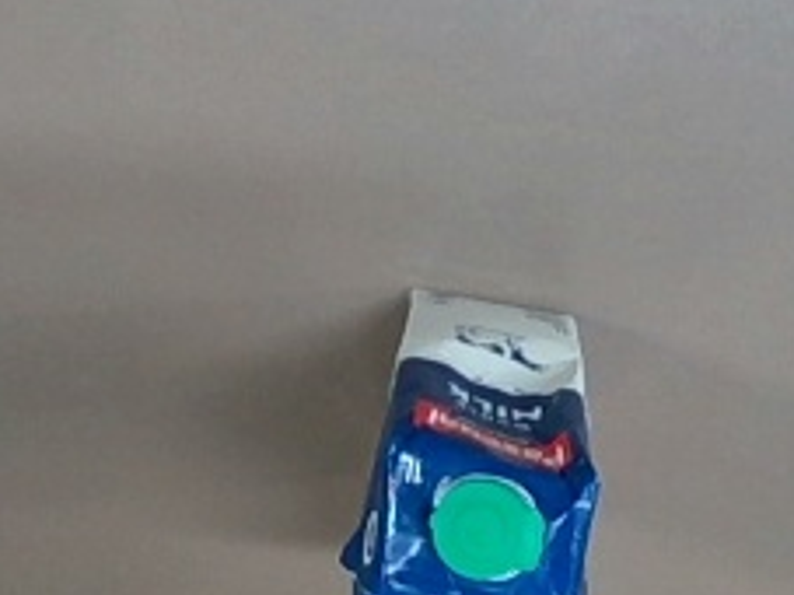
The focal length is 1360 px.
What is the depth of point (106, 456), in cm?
63.3
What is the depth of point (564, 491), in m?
0.43
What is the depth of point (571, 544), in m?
0.43
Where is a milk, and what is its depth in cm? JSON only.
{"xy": [470, 530], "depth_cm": 42.0}
